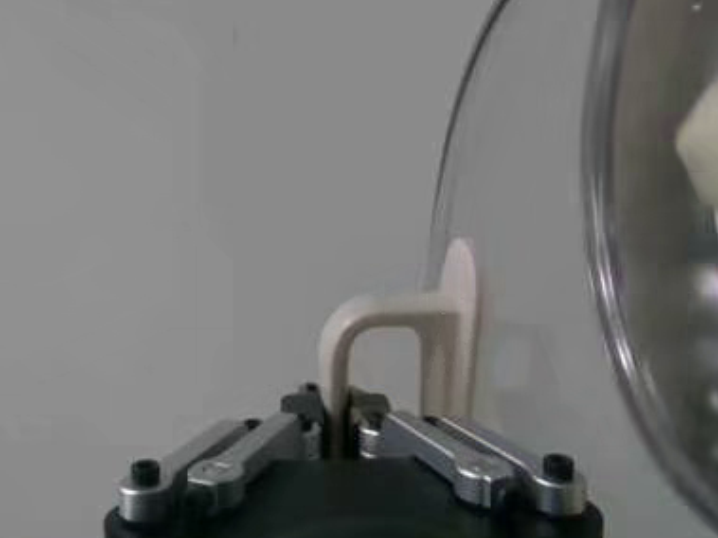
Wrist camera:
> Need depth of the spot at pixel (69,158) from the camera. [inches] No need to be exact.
21 inches.
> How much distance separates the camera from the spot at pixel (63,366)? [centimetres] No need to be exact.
57 centimetres.
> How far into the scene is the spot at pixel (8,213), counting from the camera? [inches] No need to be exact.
21 inches.
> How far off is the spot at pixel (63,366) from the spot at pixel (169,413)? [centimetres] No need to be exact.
11 centimetres.
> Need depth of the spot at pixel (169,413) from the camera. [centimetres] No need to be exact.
58 centimetres.
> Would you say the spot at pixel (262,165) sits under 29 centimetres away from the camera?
No.
